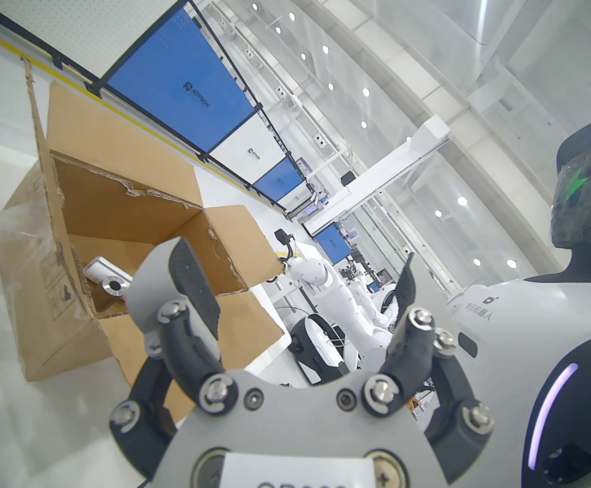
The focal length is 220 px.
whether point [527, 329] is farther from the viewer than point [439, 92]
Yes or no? no
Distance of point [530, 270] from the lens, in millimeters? 4553 millimetres.
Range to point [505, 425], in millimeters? About 241 millimetres.
